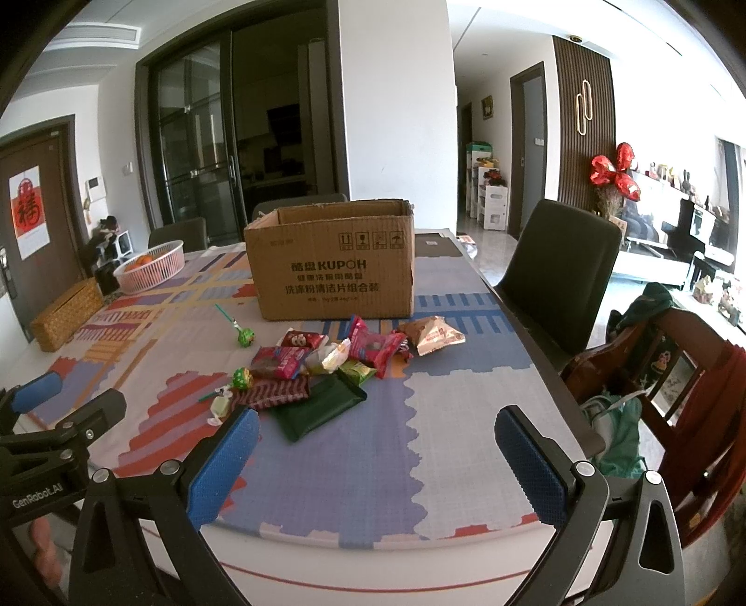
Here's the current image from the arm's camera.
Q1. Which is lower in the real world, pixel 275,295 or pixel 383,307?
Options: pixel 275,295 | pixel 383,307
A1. pixel 383,307

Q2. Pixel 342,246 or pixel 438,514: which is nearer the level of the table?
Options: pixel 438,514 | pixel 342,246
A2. pixel 438,514

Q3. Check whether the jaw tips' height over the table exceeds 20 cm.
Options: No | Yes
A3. No

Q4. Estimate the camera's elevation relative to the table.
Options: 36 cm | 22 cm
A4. 22 cm

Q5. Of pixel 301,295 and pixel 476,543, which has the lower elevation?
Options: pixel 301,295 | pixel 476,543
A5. pixel 476,543

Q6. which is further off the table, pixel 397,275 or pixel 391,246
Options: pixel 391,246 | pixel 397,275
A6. pixel 391,246

